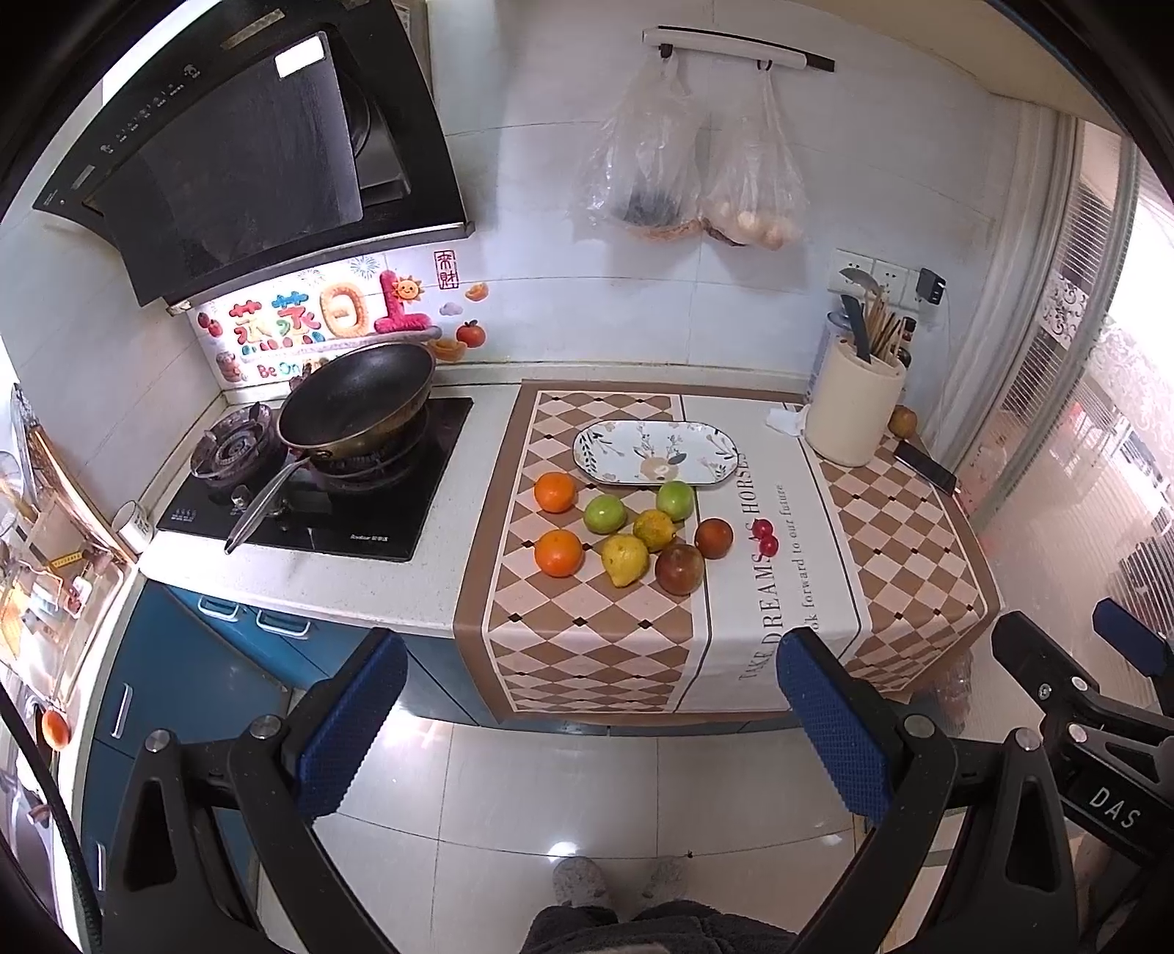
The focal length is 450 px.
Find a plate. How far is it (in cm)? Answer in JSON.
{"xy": [613, 452], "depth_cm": 76.6}
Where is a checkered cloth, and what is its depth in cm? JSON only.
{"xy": [919, 584], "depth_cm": 57.0}
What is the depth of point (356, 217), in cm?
46.5
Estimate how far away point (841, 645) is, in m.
0.55
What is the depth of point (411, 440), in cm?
72.2
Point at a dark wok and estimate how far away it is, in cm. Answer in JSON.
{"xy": [352, 405], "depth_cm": 77.6}
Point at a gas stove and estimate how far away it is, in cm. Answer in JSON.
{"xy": [344, 514], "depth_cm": 68.2}
